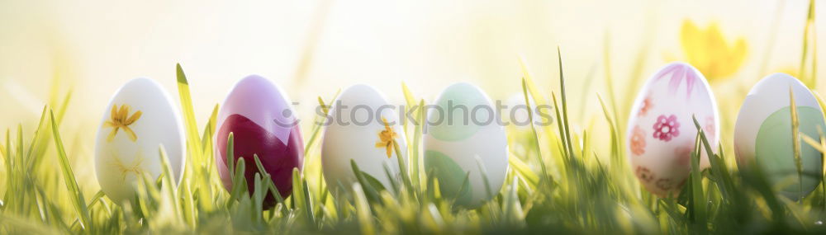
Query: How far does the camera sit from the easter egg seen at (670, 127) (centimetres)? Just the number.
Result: 46.2
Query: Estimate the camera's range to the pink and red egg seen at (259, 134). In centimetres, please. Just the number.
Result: 45.5
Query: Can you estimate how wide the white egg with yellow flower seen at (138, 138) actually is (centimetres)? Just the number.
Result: 3.9
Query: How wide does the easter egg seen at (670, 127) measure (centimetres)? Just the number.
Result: 4.0
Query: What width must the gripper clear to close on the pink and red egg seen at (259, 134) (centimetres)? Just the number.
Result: 3.7
